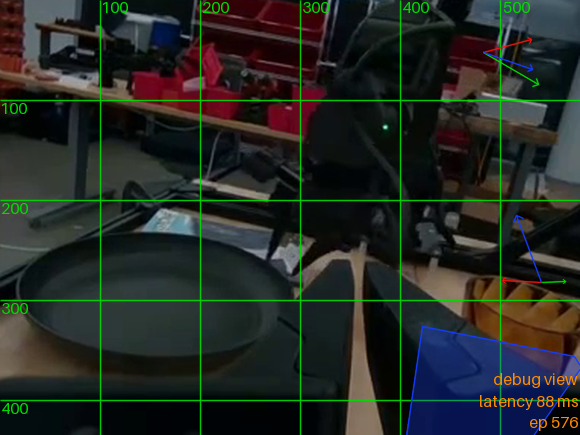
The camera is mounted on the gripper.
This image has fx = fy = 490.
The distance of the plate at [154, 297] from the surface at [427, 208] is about 0.41 m.
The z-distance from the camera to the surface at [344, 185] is 0.44 m.
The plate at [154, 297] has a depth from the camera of 0.51 m.
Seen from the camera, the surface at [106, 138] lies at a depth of 4.48 m.
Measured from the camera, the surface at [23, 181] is 3.55 m away.
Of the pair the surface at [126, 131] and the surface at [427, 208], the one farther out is the surface at [126, 131].
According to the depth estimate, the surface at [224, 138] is 3.42 m from the camera.
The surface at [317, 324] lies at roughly 0.07 m from the camera.
